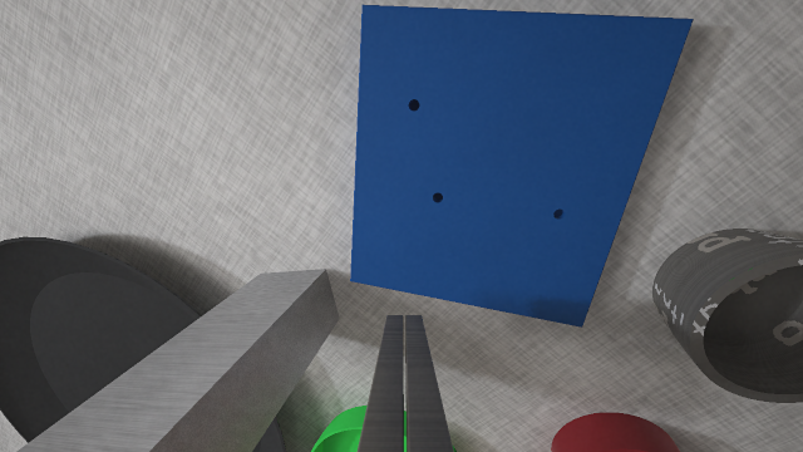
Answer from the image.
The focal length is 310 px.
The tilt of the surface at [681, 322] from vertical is 4 deg.
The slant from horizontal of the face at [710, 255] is 84 deg.
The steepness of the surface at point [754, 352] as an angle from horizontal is 83 deg.
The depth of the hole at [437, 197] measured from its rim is 6 mm.
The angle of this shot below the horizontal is 68 deg.
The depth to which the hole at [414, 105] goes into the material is 5 mm.
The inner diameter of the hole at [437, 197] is 4 mm.
